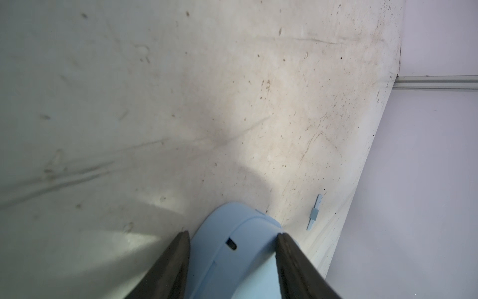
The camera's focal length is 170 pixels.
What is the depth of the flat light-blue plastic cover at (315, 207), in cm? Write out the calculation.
Physical span ≈ 5.8 cm
Edge pixels: (308, 230), (320, 194)
Apparent span = √((320 − 308)² + (230 − 194)²) = 38 px
Distance from the camera = focal length × physical span / apparent span = 170 × 5.8 / 38 = 25.9 cm
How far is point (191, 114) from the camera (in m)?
0.082
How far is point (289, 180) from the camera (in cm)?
17.7
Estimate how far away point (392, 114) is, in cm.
55.7
